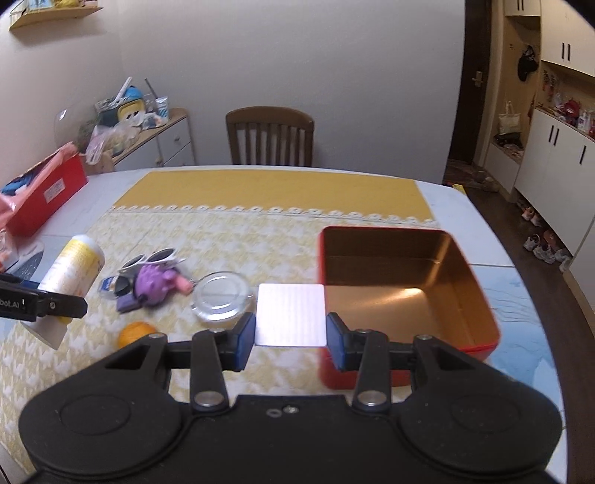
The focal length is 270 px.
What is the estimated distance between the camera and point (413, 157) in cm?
117.0

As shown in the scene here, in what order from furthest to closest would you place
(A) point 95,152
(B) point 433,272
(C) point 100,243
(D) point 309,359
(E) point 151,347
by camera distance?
(A) point 95,152 > (C) point 100,243 > (B) point 433,272 > (D) point 309,359 > (E) point 151,347

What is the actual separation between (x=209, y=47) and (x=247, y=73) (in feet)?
0.73

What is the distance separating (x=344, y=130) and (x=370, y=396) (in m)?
1.25

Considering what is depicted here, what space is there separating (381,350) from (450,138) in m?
1.36

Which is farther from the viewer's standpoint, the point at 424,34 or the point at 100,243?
the point at 424,34

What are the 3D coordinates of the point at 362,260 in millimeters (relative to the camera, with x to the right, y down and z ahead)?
(94, 8, 361)

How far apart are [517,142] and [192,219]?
3.07 meters

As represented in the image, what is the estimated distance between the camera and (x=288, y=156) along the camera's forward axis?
1.16 m

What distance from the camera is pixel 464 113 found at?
2176 mm

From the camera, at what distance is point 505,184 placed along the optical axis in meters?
2.00

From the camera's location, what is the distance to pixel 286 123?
3.420ft

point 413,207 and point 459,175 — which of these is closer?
point 413,207

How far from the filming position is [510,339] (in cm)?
26.0

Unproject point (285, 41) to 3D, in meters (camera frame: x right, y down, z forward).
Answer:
(-0.028, -0.878, 0.897)

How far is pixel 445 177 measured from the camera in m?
2.17

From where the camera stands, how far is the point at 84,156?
0.65 meters

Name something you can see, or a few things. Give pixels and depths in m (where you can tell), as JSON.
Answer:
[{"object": "orange ball", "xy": [136, 333]}, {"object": "purple toy", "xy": [153, 283], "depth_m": 0.298}, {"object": "yellow-and-white houndstooth tablecloth", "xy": [231, 238], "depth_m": 0.421}, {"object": "red tin", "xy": [405, 294], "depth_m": 0.333}]
